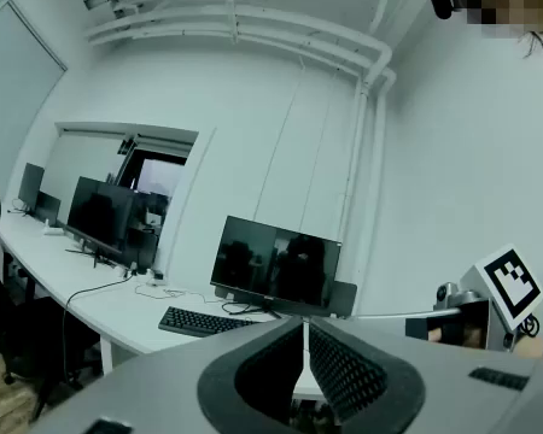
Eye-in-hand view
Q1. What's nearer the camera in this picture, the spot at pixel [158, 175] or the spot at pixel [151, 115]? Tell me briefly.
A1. Going with the spot at pixel [151, 115].

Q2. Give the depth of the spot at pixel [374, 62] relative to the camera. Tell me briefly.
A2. I'd say 117.6 cm.

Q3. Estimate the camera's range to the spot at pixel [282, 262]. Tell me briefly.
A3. Depth: 90.9 cm.

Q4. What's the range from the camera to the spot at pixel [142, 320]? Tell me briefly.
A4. The depth is 54.9 cm.

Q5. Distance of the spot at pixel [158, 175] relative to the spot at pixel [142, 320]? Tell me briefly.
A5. About 139.4 cm apart.

